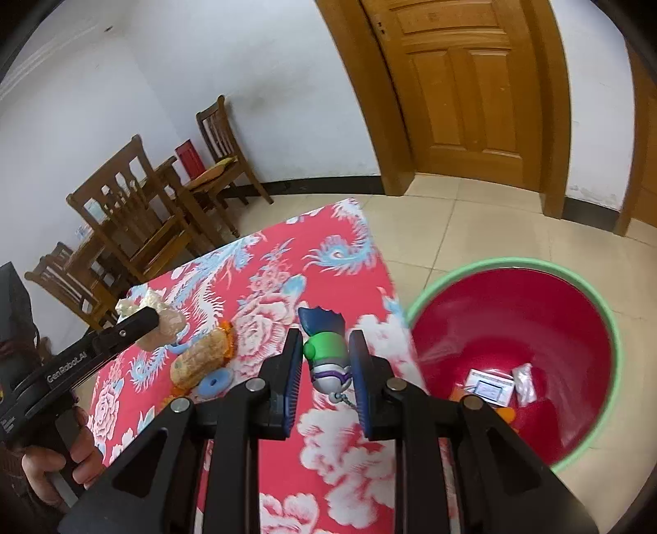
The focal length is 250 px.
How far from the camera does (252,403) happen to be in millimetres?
69

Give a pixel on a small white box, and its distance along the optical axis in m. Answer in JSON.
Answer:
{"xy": [491, 388], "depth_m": 0.327}

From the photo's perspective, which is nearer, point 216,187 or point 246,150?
point 216,187

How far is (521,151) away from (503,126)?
158 mm

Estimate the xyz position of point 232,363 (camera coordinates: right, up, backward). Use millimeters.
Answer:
(-104, -100, -250)

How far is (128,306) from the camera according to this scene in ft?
0.551

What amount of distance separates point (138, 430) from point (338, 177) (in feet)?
5.080

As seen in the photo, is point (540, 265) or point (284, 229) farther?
point (284, 229)

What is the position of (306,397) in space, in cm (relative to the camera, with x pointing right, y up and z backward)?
(-1.7, -10.8, -19.8)

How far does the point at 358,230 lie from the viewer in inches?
13.07

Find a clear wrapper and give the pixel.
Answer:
(526,380)

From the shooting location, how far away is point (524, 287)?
9.31 inches

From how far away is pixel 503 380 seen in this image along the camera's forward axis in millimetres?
325

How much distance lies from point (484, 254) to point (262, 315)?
93.2 cm

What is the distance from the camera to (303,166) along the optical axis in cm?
157.2

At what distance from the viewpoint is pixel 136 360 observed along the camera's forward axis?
314 millimetres

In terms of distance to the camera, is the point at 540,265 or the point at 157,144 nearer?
the point at 540,265

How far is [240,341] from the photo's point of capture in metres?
0.269

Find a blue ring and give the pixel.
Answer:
[216,382]

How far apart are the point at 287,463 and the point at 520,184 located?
151.4 cm
